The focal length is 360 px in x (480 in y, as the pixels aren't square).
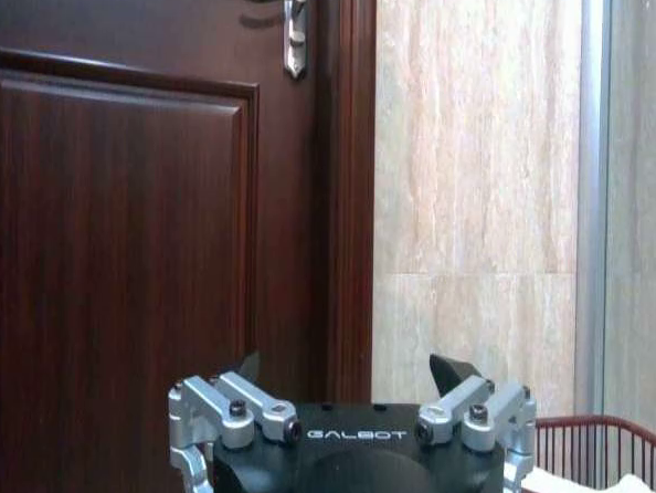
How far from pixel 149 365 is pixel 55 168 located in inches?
11.16

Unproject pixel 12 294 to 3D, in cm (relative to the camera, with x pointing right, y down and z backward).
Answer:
(-49.3, 5.6, -55.9)

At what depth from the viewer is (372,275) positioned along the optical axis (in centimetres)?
61.9

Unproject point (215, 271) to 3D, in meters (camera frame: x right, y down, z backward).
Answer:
(-0.201, 0.034, -0.648)

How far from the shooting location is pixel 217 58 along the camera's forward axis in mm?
640

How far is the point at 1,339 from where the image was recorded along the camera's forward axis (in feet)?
1.826

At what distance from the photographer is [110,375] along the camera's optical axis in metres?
0.605

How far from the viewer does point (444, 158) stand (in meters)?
0.667

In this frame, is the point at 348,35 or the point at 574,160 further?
the point at 574,160

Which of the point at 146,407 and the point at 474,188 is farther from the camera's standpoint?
the point at 474,188

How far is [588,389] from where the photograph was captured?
0.734 meters

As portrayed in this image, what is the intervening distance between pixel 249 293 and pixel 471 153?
1.521 ft

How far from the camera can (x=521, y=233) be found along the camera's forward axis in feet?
2.349

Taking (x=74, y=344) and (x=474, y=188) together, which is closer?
(x=74, y=344)

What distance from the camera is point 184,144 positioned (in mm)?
629

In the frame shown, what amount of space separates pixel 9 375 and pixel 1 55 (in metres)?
0.370

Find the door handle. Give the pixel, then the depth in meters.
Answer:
[289, 18], 0.669 meters

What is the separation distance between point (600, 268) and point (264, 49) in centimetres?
74.3
